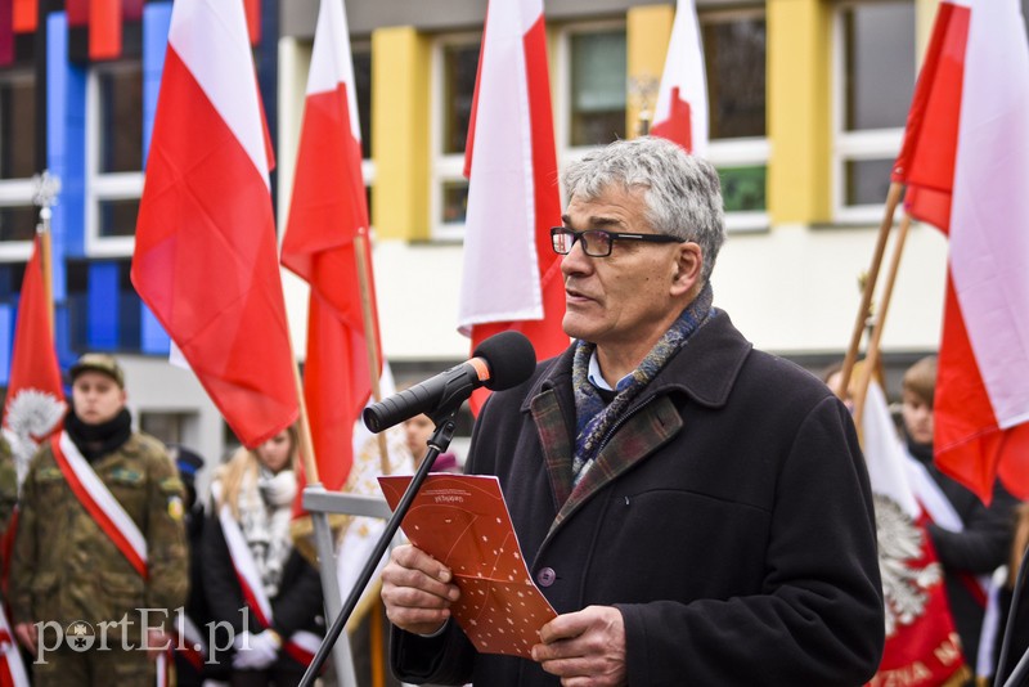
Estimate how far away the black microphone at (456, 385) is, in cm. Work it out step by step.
Opposite edges: (366, 427), (532, 344)
Actual size across the line of sight: about 33.3 cm
Size in the image = sqrt((532 - 366)^2 + (427 - 344)^2) = 186 px
Focal length: about 1590 px
Distance = focal length * actual size / size in the image = 1590 * 33.3 / 186 = 284.7 cm
